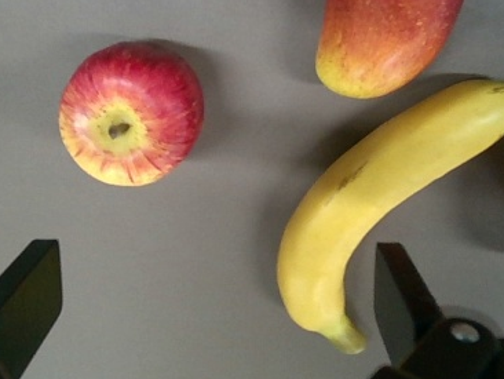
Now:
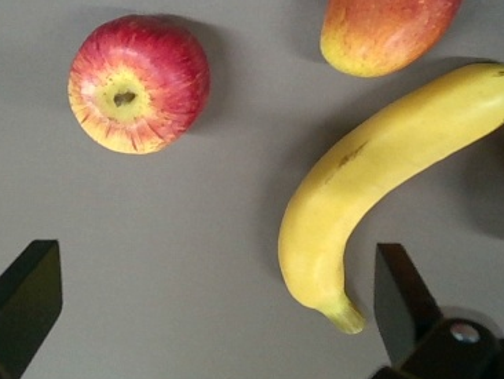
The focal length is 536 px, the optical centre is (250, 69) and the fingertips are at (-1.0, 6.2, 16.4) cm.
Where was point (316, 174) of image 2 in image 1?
[313, 197]
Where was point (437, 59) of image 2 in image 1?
[431, 76]
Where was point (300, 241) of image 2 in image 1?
[300, 265]
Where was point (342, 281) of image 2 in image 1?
[342, 303]
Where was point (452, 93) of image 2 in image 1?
[448, 111]
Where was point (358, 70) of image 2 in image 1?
[356, 92]
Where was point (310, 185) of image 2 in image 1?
[308, 208]
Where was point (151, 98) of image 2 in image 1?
[148, 128]
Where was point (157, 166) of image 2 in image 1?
[151, 194]
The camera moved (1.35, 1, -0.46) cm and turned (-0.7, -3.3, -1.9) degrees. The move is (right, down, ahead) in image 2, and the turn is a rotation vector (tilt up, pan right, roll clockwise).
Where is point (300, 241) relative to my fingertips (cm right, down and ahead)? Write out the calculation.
In image 1: (300, 265)
Lens distortion: small
Without the rotation = (300, 265) rotated by (0.7, 3.3, 1.9) degrees = (325, 261)
Disparity in x = 325 − 300 = 25 px
Pixels from centre = 325 − 250 = 75 px
Depth = (focal length × move right − pixels from centre × move ahead) / disparity = (536 × 1.35 − 75 × (-0.46)) / 25 = (723.6 − (-34.5)) / 25 = 758.1 / 25 = 30.3 cm
Right of the camera = (x − centre x) × depth / focal length = (300 − 250) × 30.3 / 536 = 2.8 cm
Down from the camera = (y − centre y) × depth / focal length = (241 − 69) × 30.3 / 536 = 9.7 cm
Offset = (right, down, depth) − fingertips = (2.8, 9.7, 30.3) − (-1.0, 6.2, 16.4) = (3.8, 3.5, 13.9) cm
Would the fingertips close on that exact spot? no
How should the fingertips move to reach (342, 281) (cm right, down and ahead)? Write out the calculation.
In image 1: (342, 303)
Lens distortion: small
Without the rotation = (342, 303) rotated by (0.7, 3.3, 1.9) degrees = (366, 301)
Disparity in x = 366 − 342 = 24 px
Pixels from centre = 366 − 250 = 116 px
Depth = (focal length × move right − pixels from centre × move ahead) / disparity = (536 × 1.35 − 116 × (-0.46)) / 24 = (723.6 − (-53.36)) / 24 = 776.96 / 24 = 32.4 cm
Right of the camera = (x − centre x) × depth / focal length = (342 − 250) × 32.4 / 536 = 5.6 cm
Down from the camera = (y − centre y) × depth / focal length = (281 − 69) × 32.4 / 536 = 12.8 cm
Offset = (right, down, depth) − fingertips = (5.6, 12.8, 32.4) − (-1.0, 6.2, 16.4) = (6.6, 6.6, 16.0) cm
Would the fingertips close on that exact spot? no
